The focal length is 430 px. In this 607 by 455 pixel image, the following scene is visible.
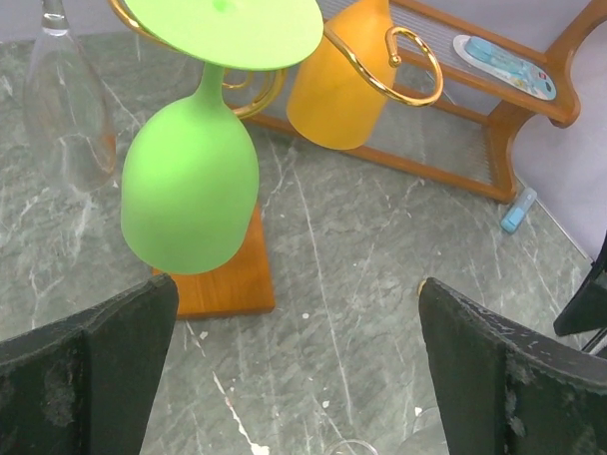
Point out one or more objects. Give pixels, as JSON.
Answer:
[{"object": "slatted shelf", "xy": [531, 112]}]

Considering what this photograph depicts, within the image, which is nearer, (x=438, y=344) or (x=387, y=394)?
(x=438, y=344)

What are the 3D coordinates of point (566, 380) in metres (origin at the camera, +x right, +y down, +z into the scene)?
(0.041, 0.024, 0.064)

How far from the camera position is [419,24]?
1.935 feet

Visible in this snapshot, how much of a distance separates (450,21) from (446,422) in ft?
2.05

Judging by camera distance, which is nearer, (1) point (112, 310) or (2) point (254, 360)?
(1) point (112, 310)

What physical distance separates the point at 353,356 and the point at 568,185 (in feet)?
1.69

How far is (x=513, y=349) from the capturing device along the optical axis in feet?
0.28

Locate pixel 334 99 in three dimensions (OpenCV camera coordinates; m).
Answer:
(0.025, -0.099, 0.335)

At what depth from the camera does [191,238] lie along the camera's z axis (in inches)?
9.56

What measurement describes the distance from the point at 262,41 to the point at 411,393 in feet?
1.38

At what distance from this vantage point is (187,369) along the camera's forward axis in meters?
0.41

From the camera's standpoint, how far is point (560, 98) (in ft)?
1.94

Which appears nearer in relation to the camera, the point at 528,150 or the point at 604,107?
the point at 604,107

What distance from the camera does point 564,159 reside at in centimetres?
71.1

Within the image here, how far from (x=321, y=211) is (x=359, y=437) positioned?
27.1 cm

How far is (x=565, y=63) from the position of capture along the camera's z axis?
0.61 metres

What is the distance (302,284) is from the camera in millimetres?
495
